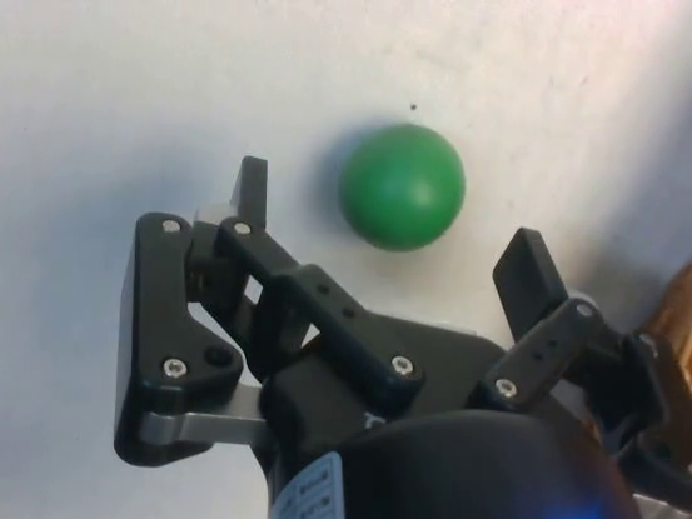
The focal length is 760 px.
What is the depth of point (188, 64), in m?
0.27
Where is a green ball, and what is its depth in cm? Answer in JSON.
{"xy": [401, 181], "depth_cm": 25.0}
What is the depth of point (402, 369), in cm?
14.2
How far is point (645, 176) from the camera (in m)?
0.29
